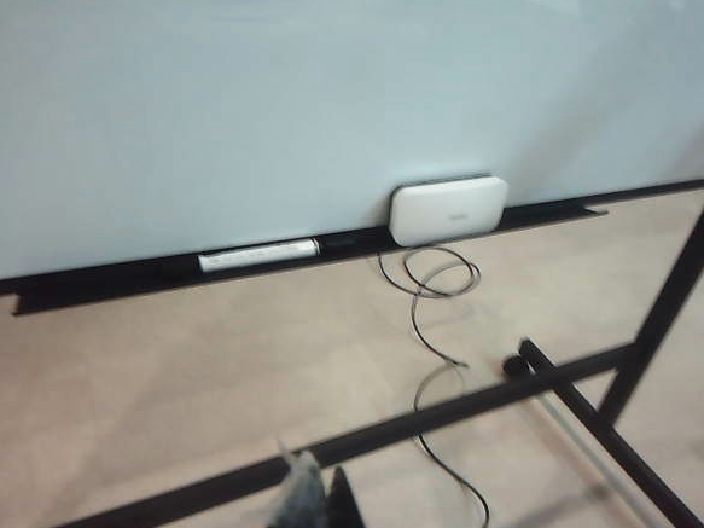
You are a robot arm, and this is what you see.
* **the point at (327,251) z distance from camera:** 53 cm
* **depth difference (the point at (18,395) farther than the point at (324,111)):** 73 cm
* **the point at (173,379) distance to camera:** 125 cm
* **camera proximity the point at (64,462) vs the point at (527,243):** the point at (64,462)
* **the point at (198,387) depth:** 124 cm
* **range the point at (198,387) to the point at (64,462):** 28 cm
